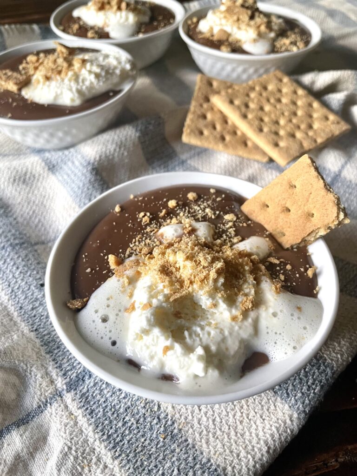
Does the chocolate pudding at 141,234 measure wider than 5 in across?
Nope.

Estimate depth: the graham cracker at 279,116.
14.8 in.

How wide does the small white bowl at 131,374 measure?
4.7 in.

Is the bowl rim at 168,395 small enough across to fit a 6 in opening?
Yep.

